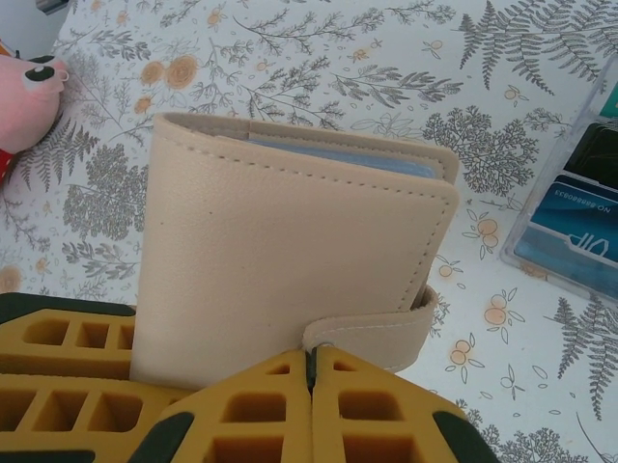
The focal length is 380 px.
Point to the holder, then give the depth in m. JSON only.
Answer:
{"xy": [280, 251], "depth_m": 0.084}

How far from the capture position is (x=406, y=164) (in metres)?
0.093

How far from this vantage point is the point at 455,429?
0.190 feet

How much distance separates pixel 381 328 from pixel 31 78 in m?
0.471

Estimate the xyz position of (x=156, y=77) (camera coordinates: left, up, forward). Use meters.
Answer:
(0.168, 0.168, 0.414)

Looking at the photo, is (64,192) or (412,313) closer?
(412,313)

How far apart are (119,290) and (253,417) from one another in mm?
344

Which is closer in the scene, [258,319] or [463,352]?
[258,319]

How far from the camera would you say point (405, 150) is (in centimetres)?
9.7

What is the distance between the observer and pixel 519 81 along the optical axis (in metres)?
0.281

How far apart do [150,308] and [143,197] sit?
12.75 inches

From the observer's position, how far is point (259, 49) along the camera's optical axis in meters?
0.372

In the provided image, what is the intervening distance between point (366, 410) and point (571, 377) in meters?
0.226

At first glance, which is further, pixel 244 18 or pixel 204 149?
pixel 244 18

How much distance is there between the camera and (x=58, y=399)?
9.1 cm

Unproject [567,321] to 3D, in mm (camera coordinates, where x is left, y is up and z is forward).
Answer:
(-163, -58, 239)

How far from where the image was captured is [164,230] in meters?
0.081

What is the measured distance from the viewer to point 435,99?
0.300m
